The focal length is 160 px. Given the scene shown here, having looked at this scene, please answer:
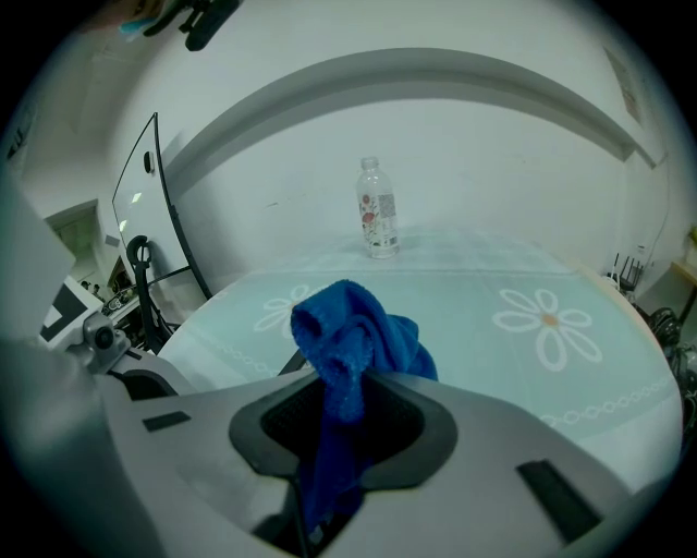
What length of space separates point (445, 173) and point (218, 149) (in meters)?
1.157

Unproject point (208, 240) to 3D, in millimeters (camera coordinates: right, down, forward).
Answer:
(-944, -287, 908)

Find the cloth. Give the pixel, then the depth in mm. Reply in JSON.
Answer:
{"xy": [355, 339], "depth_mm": 91}

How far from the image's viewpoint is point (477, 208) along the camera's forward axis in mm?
595

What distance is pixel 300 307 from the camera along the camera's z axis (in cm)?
8.3

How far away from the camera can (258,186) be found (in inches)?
27.89

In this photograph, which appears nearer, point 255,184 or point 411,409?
point 411,409

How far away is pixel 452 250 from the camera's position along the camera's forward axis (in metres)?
0.361

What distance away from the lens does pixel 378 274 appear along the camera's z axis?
0.323 m

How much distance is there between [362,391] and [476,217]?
2.840 ft

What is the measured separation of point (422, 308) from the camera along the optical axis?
206mm

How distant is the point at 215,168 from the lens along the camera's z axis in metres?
0.669

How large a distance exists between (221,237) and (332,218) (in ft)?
2.445

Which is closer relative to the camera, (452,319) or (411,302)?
(452,319)

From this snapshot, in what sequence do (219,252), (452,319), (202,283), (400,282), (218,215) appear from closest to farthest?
(452,319) → (400,282) → (202,283) → (218,215) → (219,252)

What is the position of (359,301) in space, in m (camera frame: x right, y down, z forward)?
(0.008, 0.011, 0.098)

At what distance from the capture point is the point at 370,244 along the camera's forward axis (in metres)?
0.392

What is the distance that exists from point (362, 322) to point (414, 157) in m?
0.758
